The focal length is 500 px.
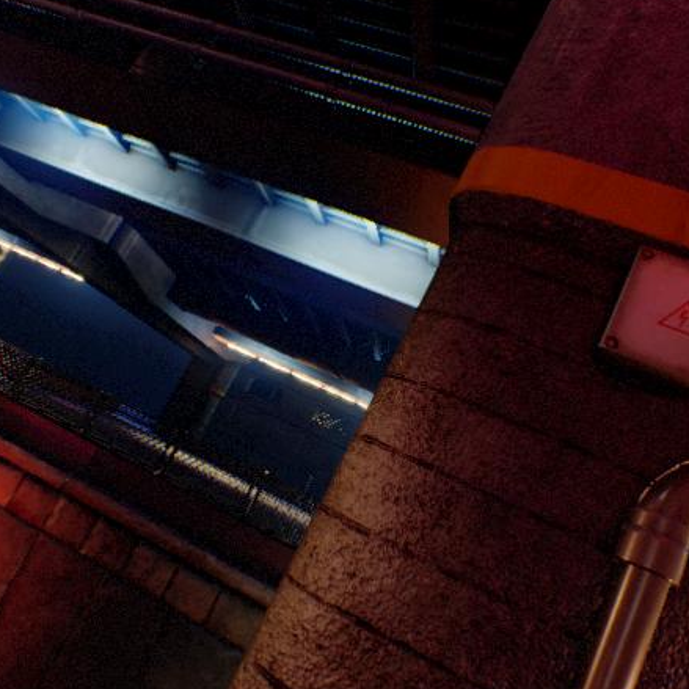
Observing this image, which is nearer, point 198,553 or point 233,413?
point 198,553

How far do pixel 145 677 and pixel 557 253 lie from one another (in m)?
12.6

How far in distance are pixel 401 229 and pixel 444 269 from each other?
24.5 feet

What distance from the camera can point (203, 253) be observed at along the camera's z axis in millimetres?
24977

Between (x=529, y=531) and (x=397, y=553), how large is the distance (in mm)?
635

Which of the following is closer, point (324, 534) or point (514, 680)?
point (514, 680)

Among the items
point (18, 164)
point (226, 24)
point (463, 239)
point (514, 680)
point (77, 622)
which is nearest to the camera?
point (514, 680)

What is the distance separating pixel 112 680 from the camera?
1095 cm

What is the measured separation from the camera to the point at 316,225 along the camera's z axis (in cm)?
1480

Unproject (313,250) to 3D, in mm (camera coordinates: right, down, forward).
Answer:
(-794, -2535, 14519)

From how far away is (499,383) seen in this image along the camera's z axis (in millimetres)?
2501

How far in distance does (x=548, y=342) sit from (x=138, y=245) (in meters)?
26.2

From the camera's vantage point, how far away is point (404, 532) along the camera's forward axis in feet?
7.65

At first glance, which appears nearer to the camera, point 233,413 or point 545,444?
point 545,444

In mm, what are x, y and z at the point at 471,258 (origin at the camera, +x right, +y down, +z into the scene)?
(724, -473, 2836)

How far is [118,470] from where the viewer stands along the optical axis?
12956mm

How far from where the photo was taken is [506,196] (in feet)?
9.36

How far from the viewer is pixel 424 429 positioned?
2503 millimetres

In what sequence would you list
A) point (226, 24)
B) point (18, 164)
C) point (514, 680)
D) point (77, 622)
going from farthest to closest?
point (18, 164)
point (77, 622)
point (226, 24)
point (514, 680)

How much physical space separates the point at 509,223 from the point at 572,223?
33 centimetres

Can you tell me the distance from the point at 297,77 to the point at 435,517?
8311 mm

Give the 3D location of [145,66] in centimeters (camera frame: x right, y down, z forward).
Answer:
(-351, -492, 1013)

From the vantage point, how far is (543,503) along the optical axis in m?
2.24
